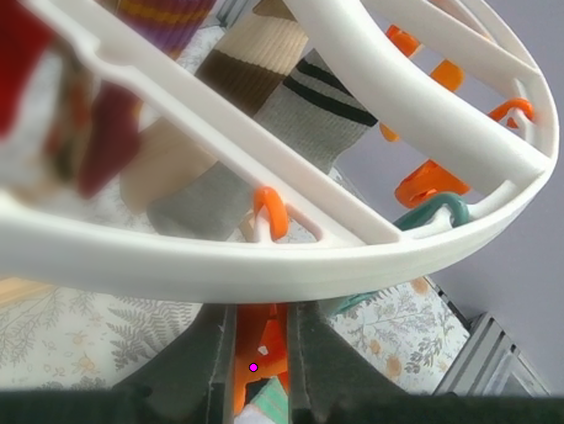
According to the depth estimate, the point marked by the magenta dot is 13.1 centimeters from the camera.
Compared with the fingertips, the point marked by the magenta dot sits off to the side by 0.3 centimeters to the left.
